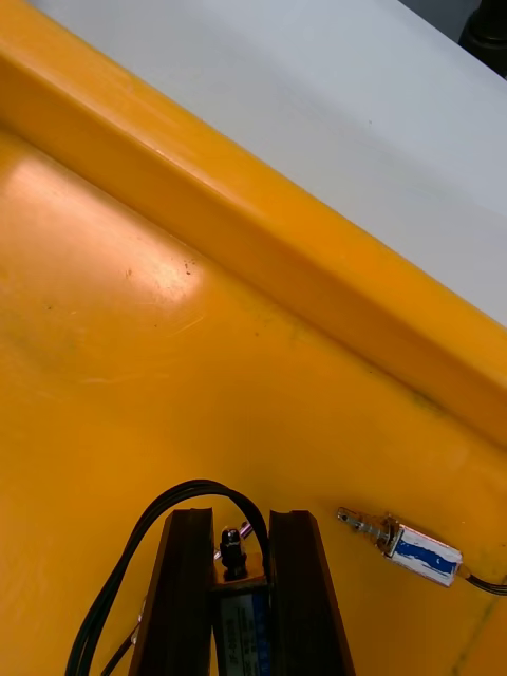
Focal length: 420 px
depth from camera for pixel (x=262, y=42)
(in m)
Somewhere near 0.180 metres.
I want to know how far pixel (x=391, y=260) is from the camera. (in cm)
Close to 11.3 centimetres.
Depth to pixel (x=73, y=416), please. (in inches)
Estimated at 6.6 inches.
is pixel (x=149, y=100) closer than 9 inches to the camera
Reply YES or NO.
YES
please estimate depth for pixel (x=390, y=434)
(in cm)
Somewhere near 18.2 centimetres.
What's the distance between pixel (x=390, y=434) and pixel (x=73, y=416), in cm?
roughly 13.4 centimetres
